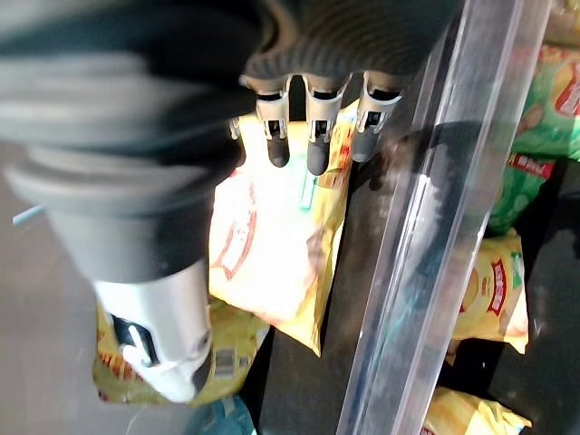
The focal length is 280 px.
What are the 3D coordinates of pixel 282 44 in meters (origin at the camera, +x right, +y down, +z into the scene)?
(0.001, -0.044, 0.068)

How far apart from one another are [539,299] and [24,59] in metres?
0.577

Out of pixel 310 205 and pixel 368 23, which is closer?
pixel 368 23

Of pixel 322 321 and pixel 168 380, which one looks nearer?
pixel 168 380

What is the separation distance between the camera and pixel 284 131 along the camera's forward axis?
0.537ft

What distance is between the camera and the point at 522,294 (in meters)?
0.423

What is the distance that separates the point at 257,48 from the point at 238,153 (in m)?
0.023

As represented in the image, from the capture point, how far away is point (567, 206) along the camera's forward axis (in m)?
0.395

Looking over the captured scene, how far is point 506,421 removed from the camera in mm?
409

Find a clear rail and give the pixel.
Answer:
[427, 245]

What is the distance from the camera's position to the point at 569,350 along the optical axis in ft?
1.260

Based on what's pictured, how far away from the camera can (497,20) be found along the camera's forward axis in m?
0.144

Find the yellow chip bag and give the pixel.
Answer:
(272, 264)

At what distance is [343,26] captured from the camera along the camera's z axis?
65mm

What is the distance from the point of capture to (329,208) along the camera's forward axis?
0.738 feet

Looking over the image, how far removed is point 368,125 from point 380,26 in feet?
0.257

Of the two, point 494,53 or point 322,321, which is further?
point 322,321

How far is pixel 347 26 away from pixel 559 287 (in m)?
0.520

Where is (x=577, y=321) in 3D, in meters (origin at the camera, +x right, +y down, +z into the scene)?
(0.408, 0.122, 0.381)
